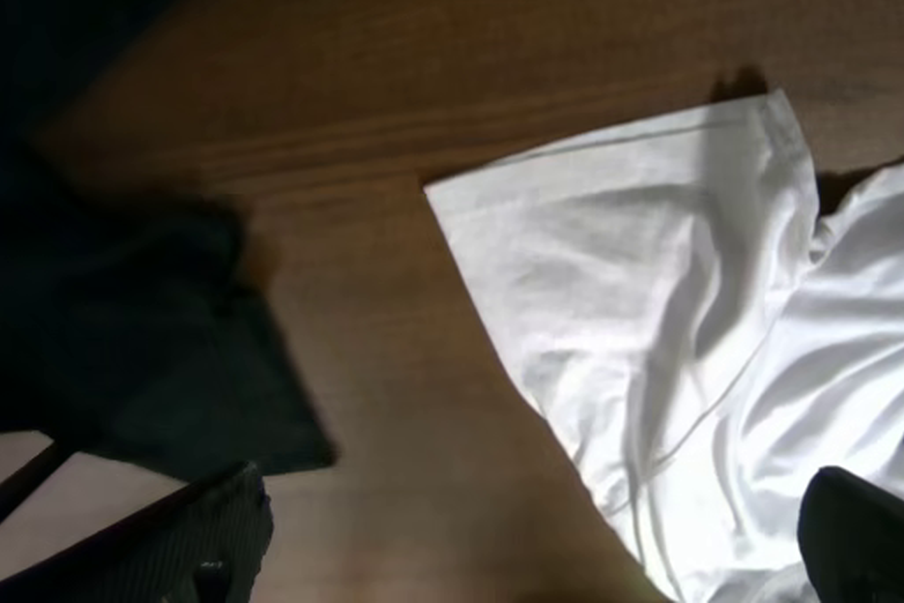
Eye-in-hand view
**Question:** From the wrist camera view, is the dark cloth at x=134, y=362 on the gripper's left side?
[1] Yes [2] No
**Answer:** 1

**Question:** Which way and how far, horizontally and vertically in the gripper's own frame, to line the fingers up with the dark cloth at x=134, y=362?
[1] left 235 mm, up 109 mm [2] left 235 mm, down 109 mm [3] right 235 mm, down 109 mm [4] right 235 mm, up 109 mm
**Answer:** 2

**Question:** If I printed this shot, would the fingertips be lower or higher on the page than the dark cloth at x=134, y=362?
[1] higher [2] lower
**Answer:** 2

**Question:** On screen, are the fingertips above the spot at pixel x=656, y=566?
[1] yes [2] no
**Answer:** 1

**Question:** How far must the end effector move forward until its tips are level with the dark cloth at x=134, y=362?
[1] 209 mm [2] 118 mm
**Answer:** 1

